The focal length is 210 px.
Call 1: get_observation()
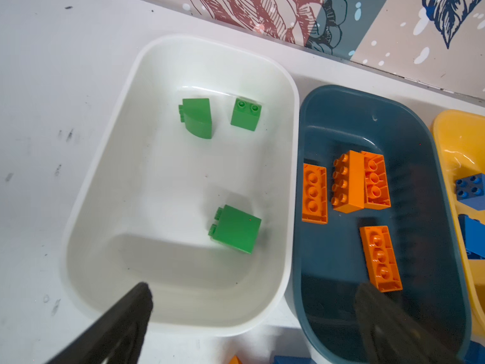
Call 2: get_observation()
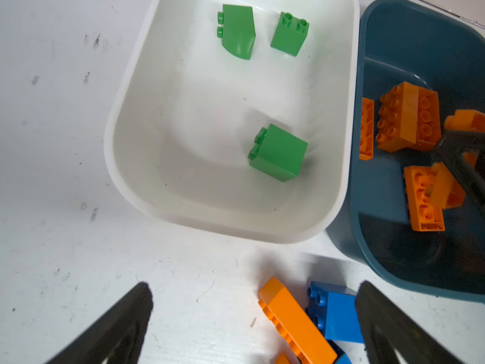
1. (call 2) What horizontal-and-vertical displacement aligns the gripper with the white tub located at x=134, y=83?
7.7cm to the left and 7.2cm up.
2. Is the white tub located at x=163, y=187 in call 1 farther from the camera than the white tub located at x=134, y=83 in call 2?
Yes.
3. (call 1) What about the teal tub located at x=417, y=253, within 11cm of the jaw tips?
No.
